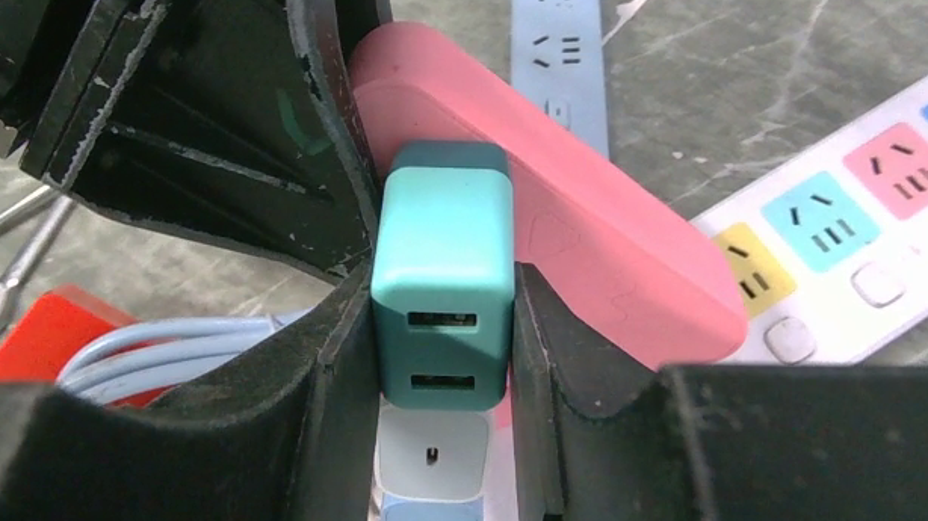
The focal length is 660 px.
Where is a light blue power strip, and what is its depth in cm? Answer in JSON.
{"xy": [556, 27], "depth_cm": 32.1}
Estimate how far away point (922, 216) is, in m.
0.257
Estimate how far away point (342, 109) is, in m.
0.131
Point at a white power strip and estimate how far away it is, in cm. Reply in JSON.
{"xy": [912, 204], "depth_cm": 25.9}
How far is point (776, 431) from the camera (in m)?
0.033
